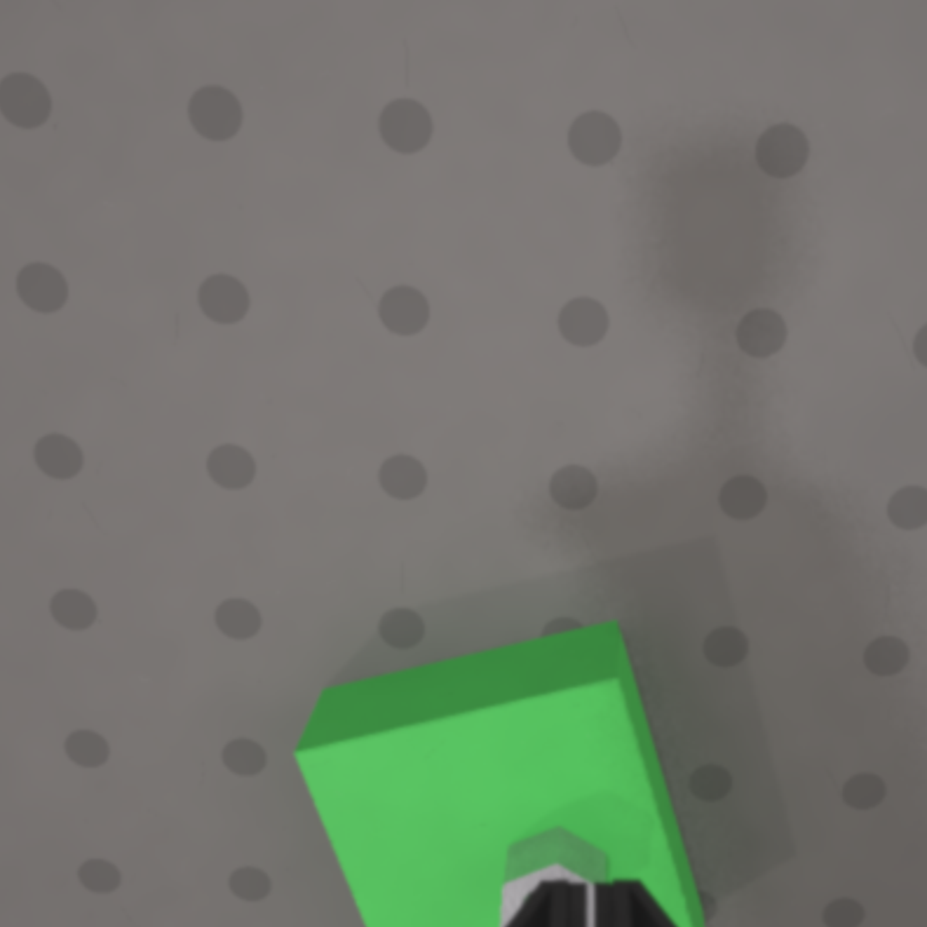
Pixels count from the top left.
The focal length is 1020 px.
[request] What is the current distance between the fingertips and the box located at (x=491, y=785)? Round it.
[reply] 0.23 metres.
[request] What is the current distance between the fingertips and the nut located at (x=550, y=862)? Round it.
[reply] 0.23 metres.
[request] What is the current distance between the fingertips and the spot at (x=285, y=55)? Round it.
[reply] 0.26 metres.
[request] What is the current distance between the fingertips and the spot at (x=876, y=348)? Round it.
[reply] 0.24 metres.
[request] What is the current distance between the fingertips and the spot at (x=437, y=616)? Round it.
[reply] 0.25 metres.
